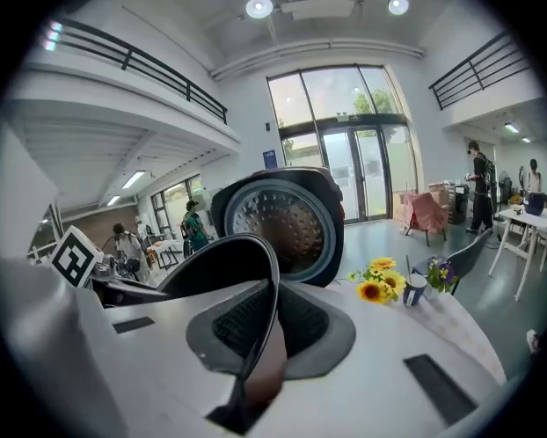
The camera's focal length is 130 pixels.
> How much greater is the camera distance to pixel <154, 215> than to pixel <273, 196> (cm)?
445 centimeters
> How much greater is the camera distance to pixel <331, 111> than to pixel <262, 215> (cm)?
228 centimeters
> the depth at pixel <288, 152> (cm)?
302 centimeters
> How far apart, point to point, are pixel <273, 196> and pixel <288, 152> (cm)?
322 centimeters
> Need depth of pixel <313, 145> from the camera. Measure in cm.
287 centimeters
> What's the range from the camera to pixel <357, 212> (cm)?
301 centimeters
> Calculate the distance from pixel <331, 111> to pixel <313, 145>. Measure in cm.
102 centimeters
